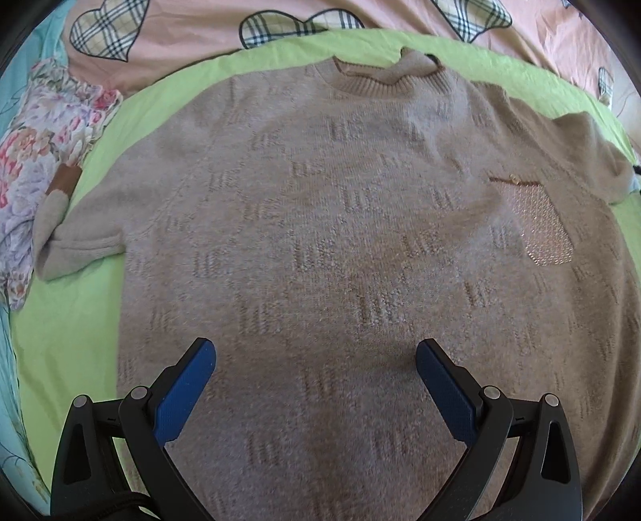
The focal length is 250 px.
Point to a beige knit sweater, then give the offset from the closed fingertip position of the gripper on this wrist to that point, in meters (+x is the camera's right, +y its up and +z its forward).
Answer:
(341, 224), offset (0.016, 0.063, 0.018)

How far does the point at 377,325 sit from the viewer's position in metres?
0.124

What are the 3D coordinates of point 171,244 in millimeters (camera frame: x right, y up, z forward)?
(-102, 18, 154)

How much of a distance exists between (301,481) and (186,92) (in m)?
0.387

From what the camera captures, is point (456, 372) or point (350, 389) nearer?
point (456, 372)

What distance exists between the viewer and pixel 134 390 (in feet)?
0.201

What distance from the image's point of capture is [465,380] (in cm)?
7.1

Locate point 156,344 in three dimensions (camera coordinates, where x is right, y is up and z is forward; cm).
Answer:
(-10.0, -4.7, 12.7)

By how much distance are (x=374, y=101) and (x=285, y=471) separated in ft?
0.861

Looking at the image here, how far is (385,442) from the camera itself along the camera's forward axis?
9.8 cm

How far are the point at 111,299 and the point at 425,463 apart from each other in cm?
24.1

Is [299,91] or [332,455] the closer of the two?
[332,455]

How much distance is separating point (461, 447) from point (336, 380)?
8.3 cm

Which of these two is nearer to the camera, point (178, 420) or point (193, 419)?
point (178, 420)

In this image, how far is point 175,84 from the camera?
237 mm

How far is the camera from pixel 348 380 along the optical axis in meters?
0.114

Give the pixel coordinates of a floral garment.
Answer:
[36,160]

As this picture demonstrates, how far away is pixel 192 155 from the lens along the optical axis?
18.3 cm

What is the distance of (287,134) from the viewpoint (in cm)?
17.9

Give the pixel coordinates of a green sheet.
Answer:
[60,332]
